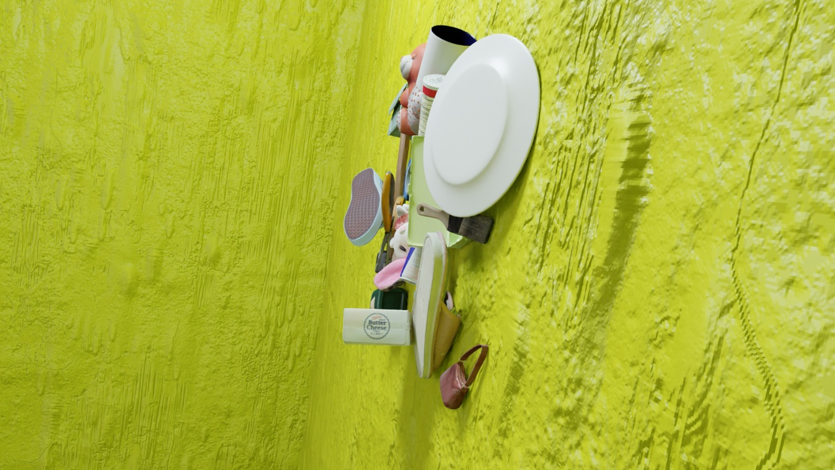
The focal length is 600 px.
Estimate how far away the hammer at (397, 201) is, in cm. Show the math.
Edges: (411, 136), (383, 290)
Actual span across the line of sight ≈ 32.9 cm
Apparent span = √((411 − 383)² + (290 − 136)²) = 157 px
Depth = focal length × actual span / apparent span = 600 × 32.9 / 157 = 125.7 cm
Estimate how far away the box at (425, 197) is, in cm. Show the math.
Edges: (420, 136), (418, 245)
Actual span across the line of sight ≈ 16.8 cm
Apparent span = √((420 − 418)² + (245 − 136)²) = 109 px
Depth = focal length × actual span / apparent span = 600 × 16.8 / 109 = 92.5 cm
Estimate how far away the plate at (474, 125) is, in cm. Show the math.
Edges: (514, 37), (449, 214)
Actual span across the line of sight ≈ 24.8 cm
Apparent span = √((514 − 449)² + (214 − 37)²) = 189 px
Depth = focal length × actual span / apparent span = 600 × 24.8 / 189 = 78.7 cm
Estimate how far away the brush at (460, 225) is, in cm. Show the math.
Edges: (417, 212), (492, 227)
Actual span across the line of sight ≈ 10.8 cm
Apparent span = √((492 − 417)² + (227 − 212)²) = 76 px
Depth = focal length × actual span / apparent span = 600 × 10.8 / 76 = 85.3 cm
